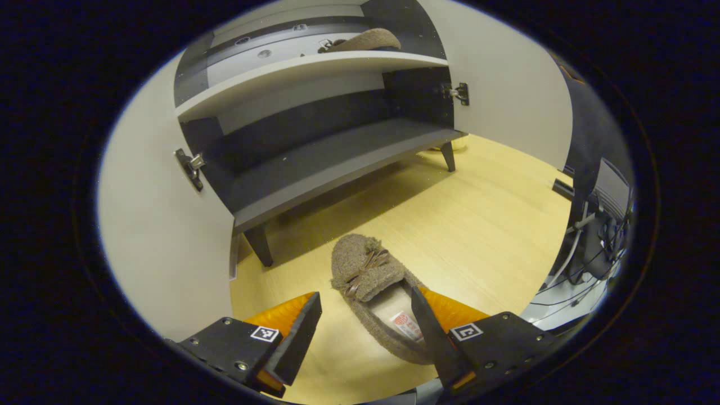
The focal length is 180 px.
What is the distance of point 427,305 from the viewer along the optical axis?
0.101 metres

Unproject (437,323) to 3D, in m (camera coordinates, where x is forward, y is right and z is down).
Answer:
(0.078, 0.046, 0.080)

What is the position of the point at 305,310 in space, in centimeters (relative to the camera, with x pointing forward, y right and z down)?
(10.0, -3.8, 8.3)

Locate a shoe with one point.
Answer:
(376,292)

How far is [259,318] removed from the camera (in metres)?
0.079

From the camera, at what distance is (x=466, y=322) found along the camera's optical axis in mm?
70

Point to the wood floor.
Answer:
(483, 224)

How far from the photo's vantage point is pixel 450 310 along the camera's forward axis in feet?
0.291

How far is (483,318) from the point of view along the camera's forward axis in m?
0.067

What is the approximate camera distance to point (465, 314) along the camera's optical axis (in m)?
0.079

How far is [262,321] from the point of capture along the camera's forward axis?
7.7 cm

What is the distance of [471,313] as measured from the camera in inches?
3.04
